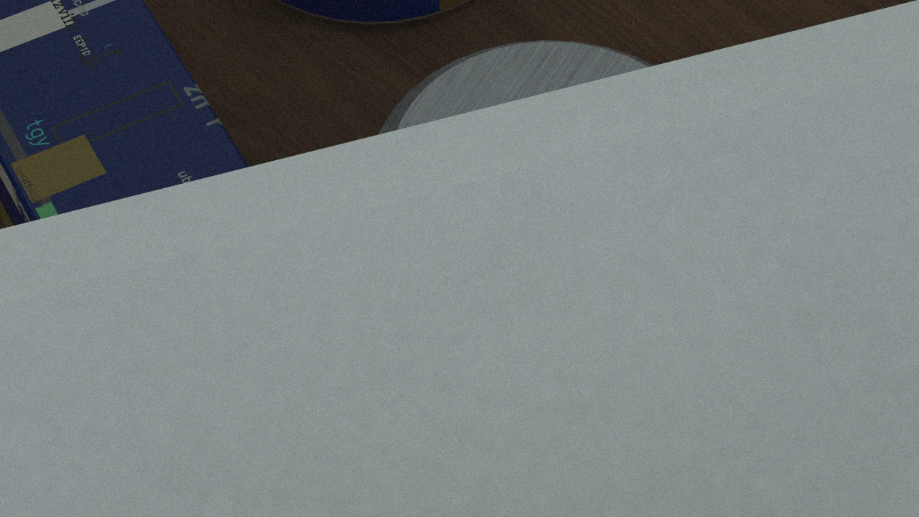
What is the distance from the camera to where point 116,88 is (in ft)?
1.672

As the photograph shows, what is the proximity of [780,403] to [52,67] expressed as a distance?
241 millimetres

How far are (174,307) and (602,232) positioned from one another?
0.181 feet

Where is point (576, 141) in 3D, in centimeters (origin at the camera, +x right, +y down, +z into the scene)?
(1.4, -1.4, 26.7)

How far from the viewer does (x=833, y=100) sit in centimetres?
27.4

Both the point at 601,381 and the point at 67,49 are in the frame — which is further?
the point at 67,49

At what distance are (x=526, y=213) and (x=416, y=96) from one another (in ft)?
0.435

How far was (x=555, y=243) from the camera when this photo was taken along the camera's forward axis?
0.279 m

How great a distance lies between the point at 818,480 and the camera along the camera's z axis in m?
0.354

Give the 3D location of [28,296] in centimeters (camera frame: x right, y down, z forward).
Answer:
(-4.9, 0.4, 25.4)

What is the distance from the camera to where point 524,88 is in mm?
402

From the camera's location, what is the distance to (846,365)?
1.074ft

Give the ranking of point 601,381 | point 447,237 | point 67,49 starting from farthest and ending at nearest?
point 67,49 → point 601,381 → point 447,237

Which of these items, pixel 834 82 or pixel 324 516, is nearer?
pixel 834 82

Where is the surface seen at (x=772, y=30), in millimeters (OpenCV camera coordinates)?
(81, -59, 576)

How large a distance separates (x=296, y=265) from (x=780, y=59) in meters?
0.065

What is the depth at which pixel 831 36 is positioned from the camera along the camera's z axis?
0.911 feet

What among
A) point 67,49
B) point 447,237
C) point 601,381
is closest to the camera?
point 447,237

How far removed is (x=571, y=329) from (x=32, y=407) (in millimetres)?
72

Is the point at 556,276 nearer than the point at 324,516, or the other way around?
the point at 556,276

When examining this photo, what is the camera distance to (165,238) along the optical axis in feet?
0.849

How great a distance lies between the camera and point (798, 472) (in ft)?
1.146

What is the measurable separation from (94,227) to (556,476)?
94mm
